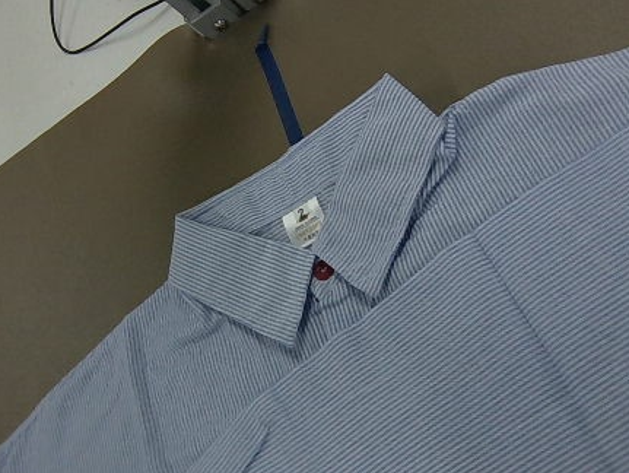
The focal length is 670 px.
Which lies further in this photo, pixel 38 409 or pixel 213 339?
pixel 38 409

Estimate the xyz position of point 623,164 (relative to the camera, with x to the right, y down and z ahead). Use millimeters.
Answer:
(147, -34, 314)

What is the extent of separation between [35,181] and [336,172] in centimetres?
26.5

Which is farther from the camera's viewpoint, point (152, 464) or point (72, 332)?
point (72, 332)

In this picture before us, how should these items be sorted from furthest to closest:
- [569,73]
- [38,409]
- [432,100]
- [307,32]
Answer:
[38,409] → [307,32] → [432,100] → [569,73]

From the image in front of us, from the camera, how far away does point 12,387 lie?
1.583 feet

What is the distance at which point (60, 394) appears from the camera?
45.7 centimetres

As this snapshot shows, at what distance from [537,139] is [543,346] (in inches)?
4.11

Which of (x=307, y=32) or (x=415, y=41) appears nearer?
(x=415, y=41)

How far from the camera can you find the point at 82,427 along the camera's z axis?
44.0 cm

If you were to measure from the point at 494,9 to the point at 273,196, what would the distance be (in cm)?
16.6

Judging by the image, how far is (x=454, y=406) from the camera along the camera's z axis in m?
0.322

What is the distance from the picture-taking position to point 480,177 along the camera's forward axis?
349 millimetres

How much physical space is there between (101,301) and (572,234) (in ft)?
1.007

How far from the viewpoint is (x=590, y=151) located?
1.061ft

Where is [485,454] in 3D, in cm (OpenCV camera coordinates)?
(7.9, 10.1, 30.9)

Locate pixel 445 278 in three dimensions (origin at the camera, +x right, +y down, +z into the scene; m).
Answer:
(0.066, 0.021, 0.339)

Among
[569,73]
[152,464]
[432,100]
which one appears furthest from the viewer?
[152,464]

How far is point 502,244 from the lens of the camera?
1.084ft

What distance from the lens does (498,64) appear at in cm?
36.0

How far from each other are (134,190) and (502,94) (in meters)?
0.258

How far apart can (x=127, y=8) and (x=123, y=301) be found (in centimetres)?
37.7

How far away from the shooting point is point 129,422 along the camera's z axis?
42.2cm
